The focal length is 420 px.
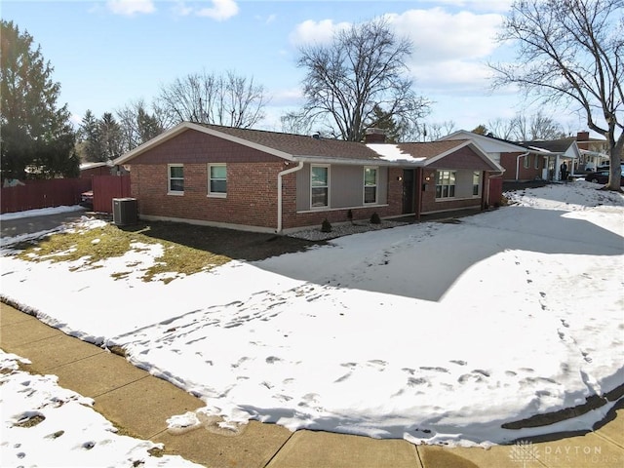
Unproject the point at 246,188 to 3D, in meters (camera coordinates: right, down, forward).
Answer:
(-2.17, -1.50, 13.84)

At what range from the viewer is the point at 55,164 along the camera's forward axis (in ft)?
83.6

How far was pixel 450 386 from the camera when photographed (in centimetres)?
456

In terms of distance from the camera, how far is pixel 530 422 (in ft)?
13.3

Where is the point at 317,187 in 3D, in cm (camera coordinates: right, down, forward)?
(18, -157, 1423)

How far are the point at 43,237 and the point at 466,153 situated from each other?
1864 cm

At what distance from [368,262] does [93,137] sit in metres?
50.8

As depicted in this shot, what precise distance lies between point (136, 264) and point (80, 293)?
224 centimetres

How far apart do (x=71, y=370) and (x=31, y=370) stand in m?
0.52

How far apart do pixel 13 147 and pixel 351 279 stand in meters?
23.6

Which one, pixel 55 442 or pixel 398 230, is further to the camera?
pixel 398 230

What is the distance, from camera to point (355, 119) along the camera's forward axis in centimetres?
4334

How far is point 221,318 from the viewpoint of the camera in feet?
22.2

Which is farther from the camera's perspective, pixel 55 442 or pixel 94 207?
pixel 94 207

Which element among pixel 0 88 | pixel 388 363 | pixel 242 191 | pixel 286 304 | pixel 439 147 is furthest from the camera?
pixel 0 88

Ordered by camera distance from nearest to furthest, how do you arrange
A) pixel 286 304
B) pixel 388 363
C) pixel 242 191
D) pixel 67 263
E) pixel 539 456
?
pixel 539 456 < pixel 388 363 < pixel 286 304 < pixel 67 263 < pixel 242 191

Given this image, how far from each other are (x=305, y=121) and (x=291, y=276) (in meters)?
37.3

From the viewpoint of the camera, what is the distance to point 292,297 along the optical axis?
25.3ft

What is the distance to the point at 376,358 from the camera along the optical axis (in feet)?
17.3

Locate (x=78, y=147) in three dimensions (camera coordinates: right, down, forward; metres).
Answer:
(-28.18, -10.41, 50.56)

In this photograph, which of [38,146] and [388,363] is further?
[38,146]

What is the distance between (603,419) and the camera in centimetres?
421

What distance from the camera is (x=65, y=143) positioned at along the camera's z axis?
25.9 metres
